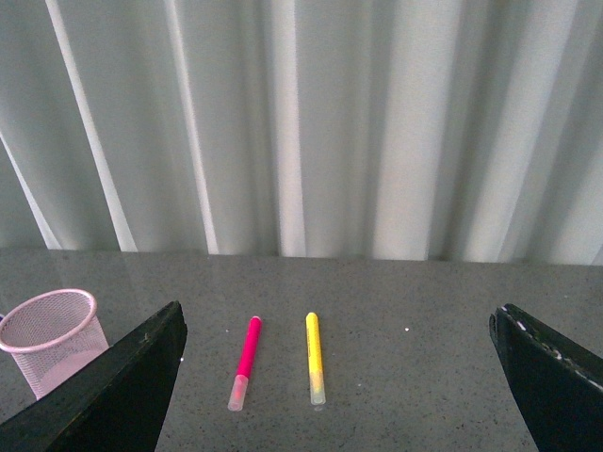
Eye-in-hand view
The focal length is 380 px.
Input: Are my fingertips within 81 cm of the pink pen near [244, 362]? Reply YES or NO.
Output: YES
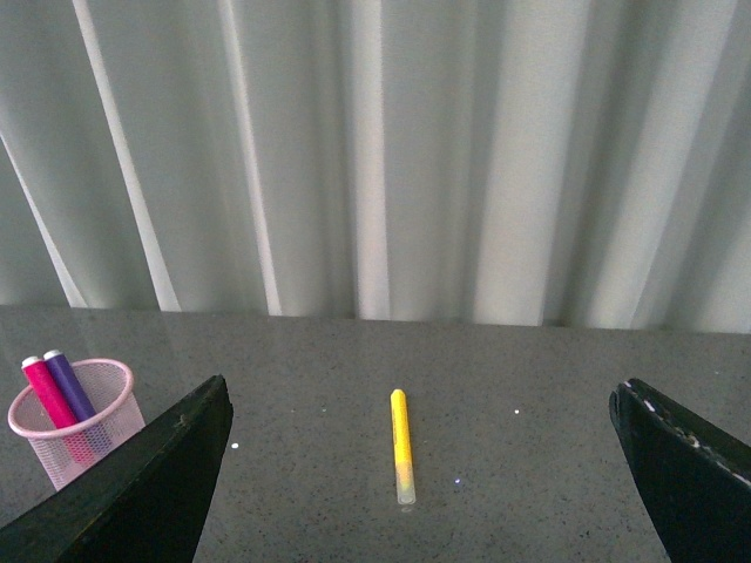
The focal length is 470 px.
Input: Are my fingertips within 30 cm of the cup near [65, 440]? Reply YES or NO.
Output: NO
